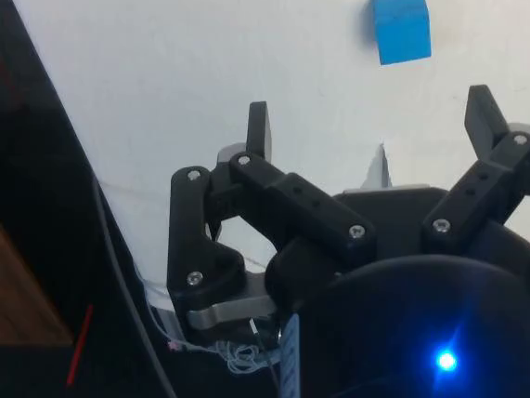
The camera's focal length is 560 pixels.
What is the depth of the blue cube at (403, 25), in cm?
50.9
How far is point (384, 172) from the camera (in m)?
0.729
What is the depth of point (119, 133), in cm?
69.3
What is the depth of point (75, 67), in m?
0.626
